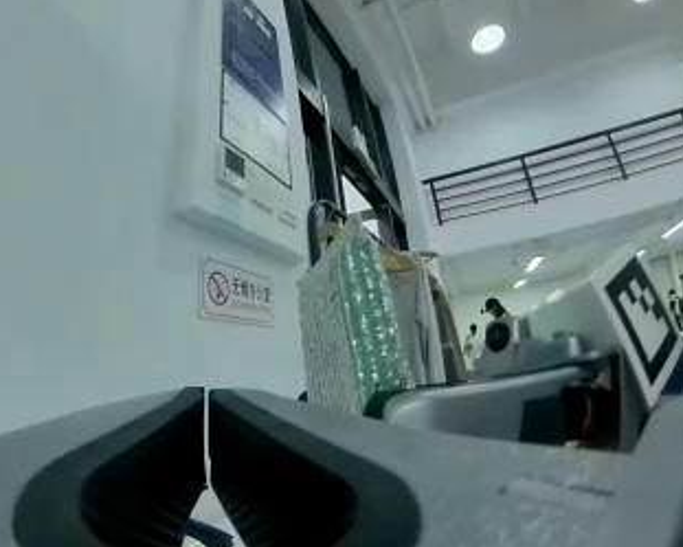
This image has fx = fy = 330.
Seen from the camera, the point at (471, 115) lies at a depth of 6.28 metres.
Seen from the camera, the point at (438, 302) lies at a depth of 1.44 metres.
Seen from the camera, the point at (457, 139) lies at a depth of 6.26 metres.
